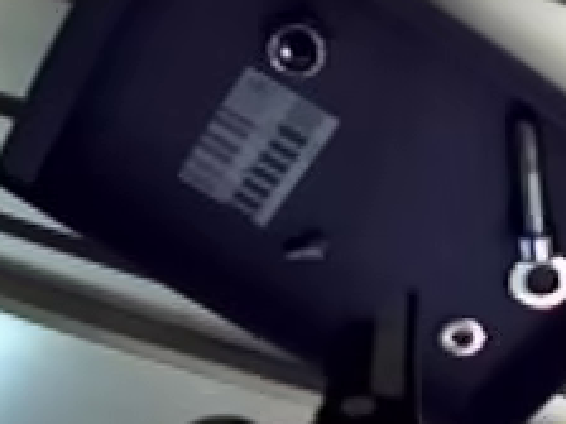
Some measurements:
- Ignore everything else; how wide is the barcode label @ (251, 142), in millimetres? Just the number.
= 38
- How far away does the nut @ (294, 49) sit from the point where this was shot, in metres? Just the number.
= 0.30
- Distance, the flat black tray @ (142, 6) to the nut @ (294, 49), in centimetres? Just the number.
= 5
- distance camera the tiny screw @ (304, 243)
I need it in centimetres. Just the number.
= 34
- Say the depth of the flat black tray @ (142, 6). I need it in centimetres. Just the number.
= 30
